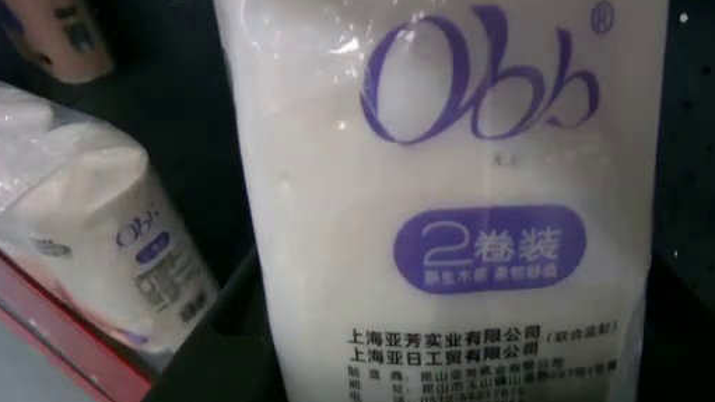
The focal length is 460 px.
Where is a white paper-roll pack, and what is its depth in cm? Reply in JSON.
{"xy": [447, 84], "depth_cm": 6.3}
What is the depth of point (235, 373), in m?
0.077
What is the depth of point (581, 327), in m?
0.075
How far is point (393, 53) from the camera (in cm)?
6.2
